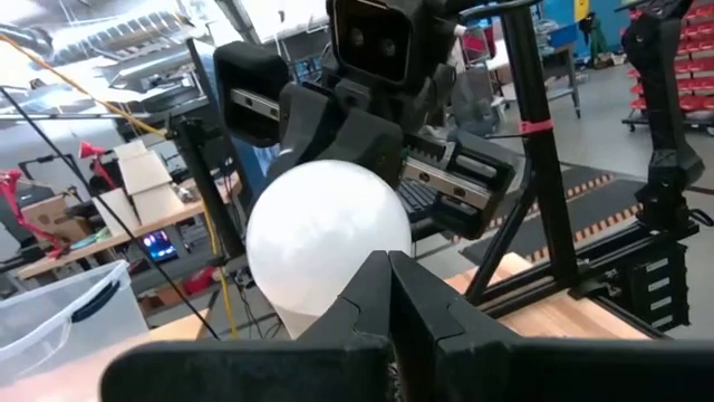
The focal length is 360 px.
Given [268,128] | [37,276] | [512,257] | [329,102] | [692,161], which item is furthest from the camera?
[37,276]

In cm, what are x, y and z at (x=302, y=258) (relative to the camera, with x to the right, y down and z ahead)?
(-1.8, 1.6, 11.1)

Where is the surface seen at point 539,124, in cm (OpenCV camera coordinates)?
(28.9, -13.0, 58.0)

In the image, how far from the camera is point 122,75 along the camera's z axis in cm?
422.2

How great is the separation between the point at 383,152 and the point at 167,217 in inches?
87.91

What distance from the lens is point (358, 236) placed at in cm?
11.0

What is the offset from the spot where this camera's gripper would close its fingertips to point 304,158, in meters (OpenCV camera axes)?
(-0.038, -0.042, 0.070)

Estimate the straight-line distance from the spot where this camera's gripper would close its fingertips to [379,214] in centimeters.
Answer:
1.7

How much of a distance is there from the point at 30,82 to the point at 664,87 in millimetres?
5281

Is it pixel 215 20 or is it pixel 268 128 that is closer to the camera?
pixel 268 128

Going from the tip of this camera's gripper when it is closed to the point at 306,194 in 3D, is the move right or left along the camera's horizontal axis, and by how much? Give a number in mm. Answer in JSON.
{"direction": "left", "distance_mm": 27}

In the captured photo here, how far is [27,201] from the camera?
84.73 inches

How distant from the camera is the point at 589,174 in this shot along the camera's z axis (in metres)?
3.113

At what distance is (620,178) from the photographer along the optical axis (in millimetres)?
2854

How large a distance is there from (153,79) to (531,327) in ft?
16.248

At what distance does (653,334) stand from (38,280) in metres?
2.847

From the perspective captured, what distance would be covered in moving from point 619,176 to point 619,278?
2743 mm

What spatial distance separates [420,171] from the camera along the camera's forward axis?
7.61 inches

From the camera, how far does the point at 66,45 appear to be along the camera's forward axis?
358.2 centimetres

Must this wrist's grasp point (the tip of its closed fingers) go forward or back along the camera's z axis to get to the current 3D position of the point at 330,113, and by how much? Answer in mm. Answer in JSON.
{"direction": "forward", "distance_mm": 83}

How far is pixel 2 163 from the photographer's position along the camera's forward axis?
3.549 meters

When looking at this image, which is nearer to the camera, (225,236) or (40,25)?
(225,236)

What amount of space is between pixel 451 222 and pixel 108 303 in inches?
30.16

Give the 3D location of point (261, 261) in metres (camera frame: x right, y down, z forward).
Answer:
(-0.032, 0.018, 0.116)

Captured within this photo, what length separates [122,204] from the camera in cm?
205.4

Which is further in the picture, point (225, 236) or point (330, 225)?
point (225, 236)

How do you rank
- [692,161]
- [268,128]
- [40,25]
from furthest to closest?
[40,25], [692,161], [268,128]
